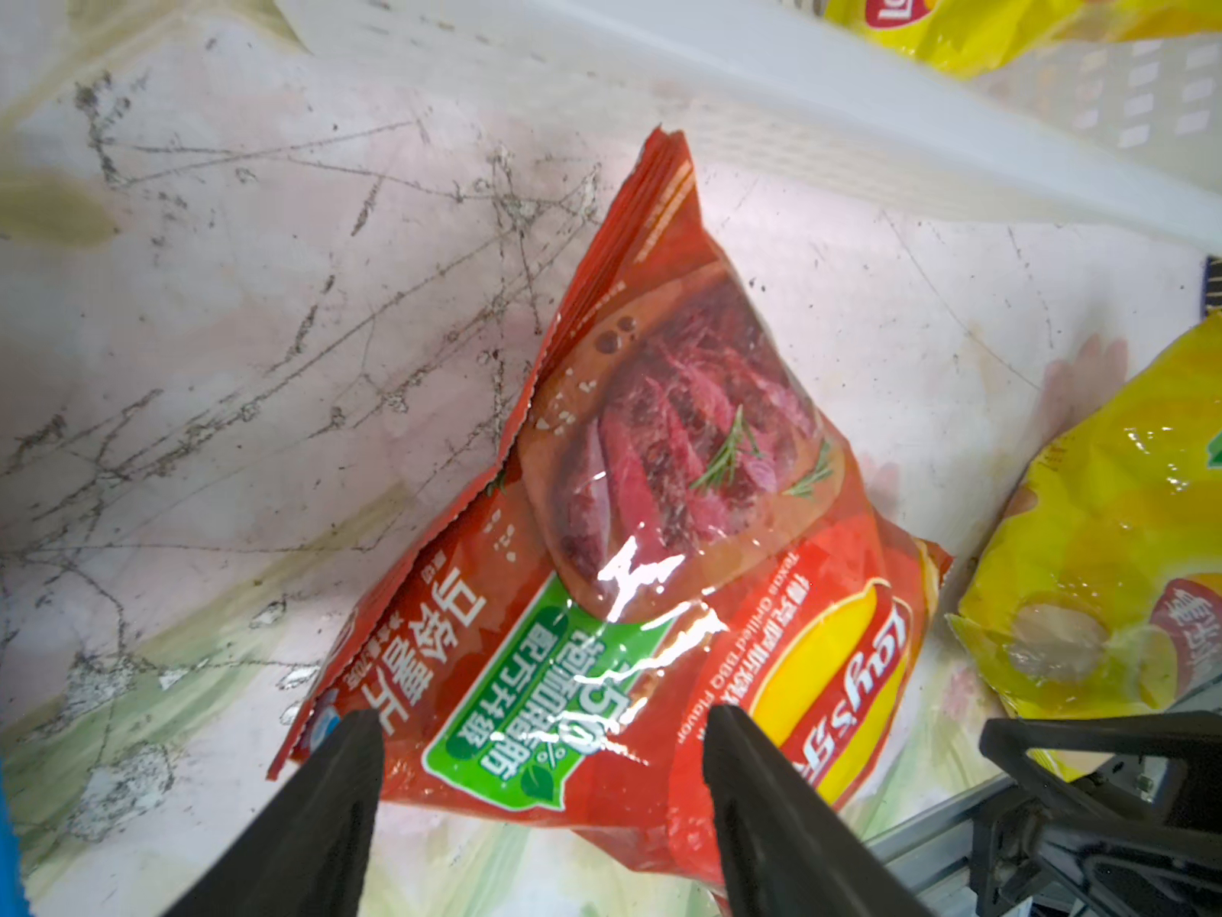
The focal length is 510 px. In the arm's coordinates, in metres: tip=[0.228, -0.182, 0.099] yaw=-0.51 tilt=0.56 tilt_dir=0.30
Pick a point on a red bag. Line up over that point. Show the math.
Red bag: at (654, 517)
Going straight down, the gripper lands at: (505, 679)
Gap right in the picture: about 0.034 m
Gap up in the picture: about 0.034 m
Picture right, in the arm's axes = (cos(yaw), sin(yaw)) = (cos(-0.51), sin(-0.51)) = (0.873, -0.488)
Picture up, in the arm's axes = (-sin(yaw), cos(yaw)) = (0.488, 0.873)
Move = gap right * picture right + gap up * picture up = 0.034 * (0.873, -0.488) + 0.034 * (0.488, 0.873) = (0.046, 0.013) m
Target = tip + move = (0.228, -0.182) + (0.046, 0.013) = (0.274, -0.169) m
Distance to move = sqrt(0.046^2 + 0.013^2) = 0.048 m
Lined up to begin with (within 0.02 m)? 0.048 >= 0.02, so no
